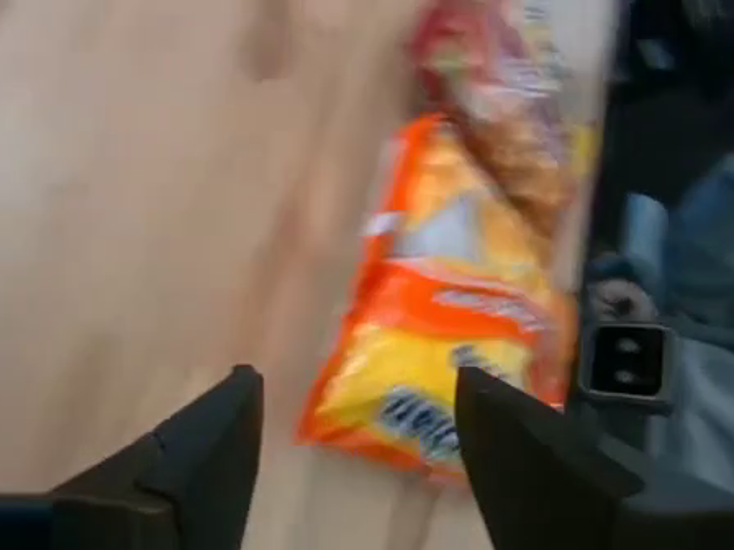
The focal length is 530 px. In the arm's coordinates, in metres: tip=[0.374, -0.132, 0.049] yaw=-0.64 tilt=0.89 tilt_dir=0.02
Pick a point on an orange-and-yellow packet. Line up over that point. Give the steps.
Orange-and-yellow packet: at (446, 351)
Where the gripper would land: (213, 388)
Gap right in the picture ≈ 0.056 m
Gap up in the picture ≈ 0.010 m
Picture right, in the arm's axes = (cos(yaw), sin(yaw)) = (cos(-0.64), sin(-0.64)) = (0.802, -0.597)
Picture up, in the arm's axes = (-sin(yaw), cos(yaw)) = (0.597, 0.802)
Move = gap right * picture right + gap up * picture up = 0.056 * (0.802, -0.597) + 0.010 * (0.597, 0.802) = (0.051, -0.025) m
Goal = tip + move = (0.374, -0.132) + (0.051, -0.025) = (0.425, -0.157) m
Length of the move = sqrt(0.051^2 + (-0.025)^2) = 0.057 m
Already lined up (within 0.02 m)? 0.057 >= 0.02, so no
